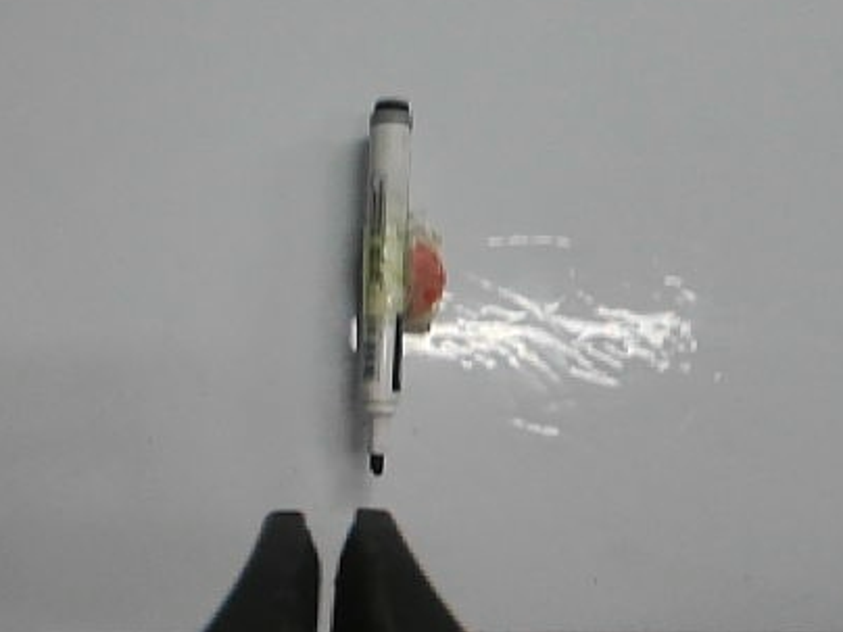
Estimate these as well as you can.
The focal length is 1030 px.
> Is the tool tip left of the marker at (387, 278)? Write 1 for yes and 0 for no.
1
> how much further does the gripper need to advance to be level with the marker at (387, 278)
Answer in centimetres. Just the number.
24.1
